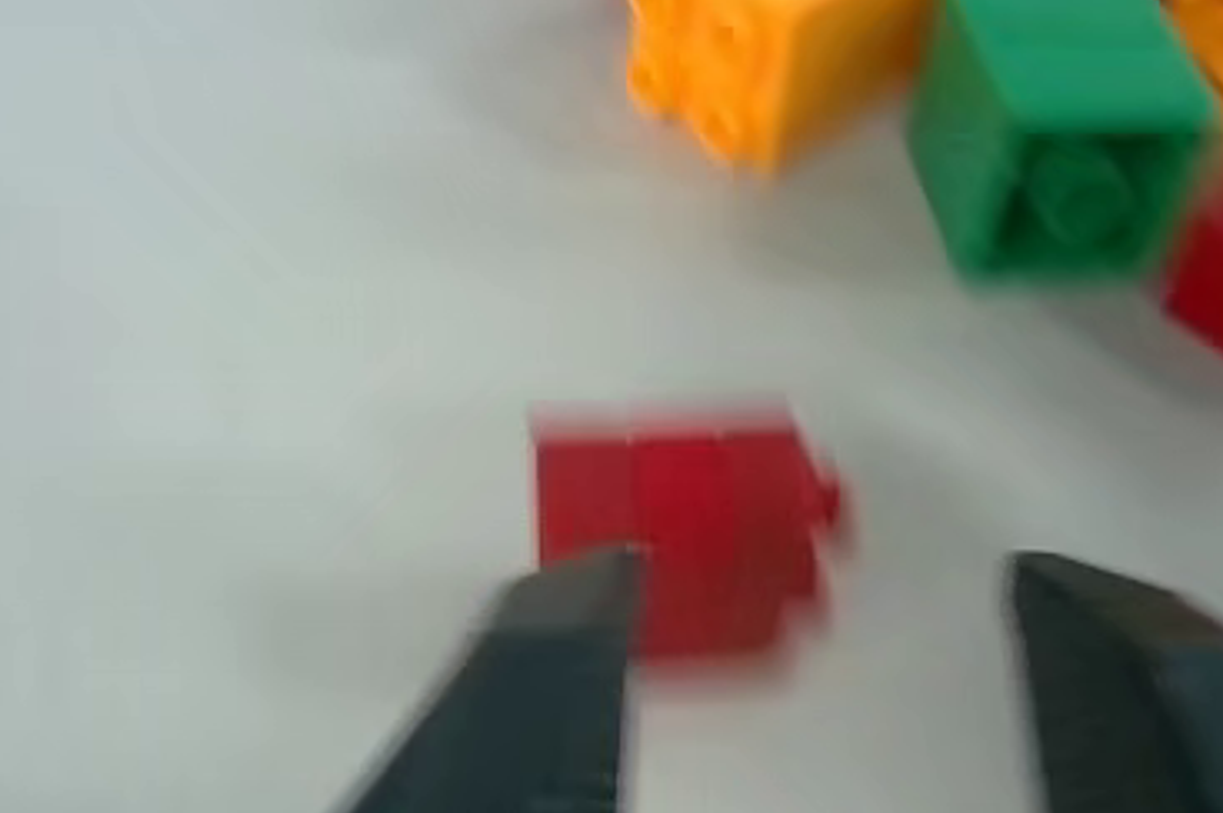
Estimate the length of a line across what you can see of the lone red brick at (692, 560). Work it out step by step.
Real size ≈ 2.9 cm
Edge pixels: (683, 419), (699, 669)
Size in the image = √((699 - 683)² + (669 - 419)²) = 251 px
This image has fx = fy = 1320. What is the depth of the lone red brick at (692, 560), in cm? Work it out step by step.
Distance from the camera = focal length · real size / size in the image = 1320 · 2.9 / 251 = 15.3 cm
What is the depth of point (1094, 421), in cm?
18.5
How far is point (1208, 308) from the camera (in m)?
0.194
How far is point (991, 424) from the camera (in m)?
0.183
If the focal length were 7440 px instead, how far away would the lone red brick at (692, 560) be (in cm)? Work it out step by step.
Distance from the camera = focal length · real size / size in the image = 7440 · 2.9 / 251 = 86.0 cm
